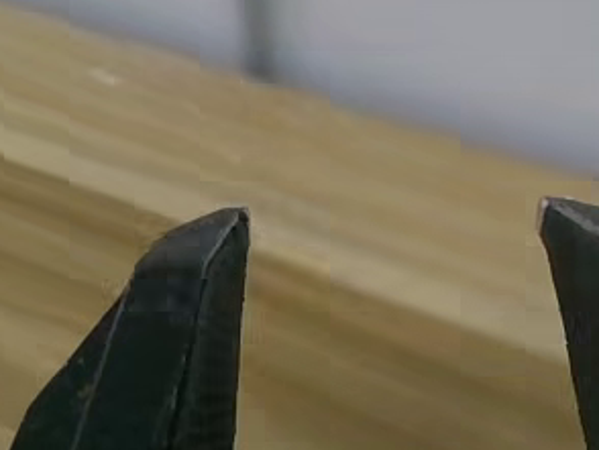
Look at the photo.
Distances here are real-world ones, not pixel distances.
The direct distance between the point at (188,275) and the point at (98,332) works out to 1.0 cm.
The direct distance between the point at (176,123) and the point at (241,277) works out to 13.6 cm.
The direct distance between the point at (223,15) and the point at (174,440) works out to 22.8 cm.
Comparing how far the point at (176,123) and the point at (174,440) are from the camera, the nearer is the point at (174,440).
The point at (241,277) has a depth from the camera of 9.2 cm.
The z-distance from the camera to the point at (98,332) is 7.7 cm.
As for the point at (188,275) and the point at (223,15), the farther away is the point at (223,15).
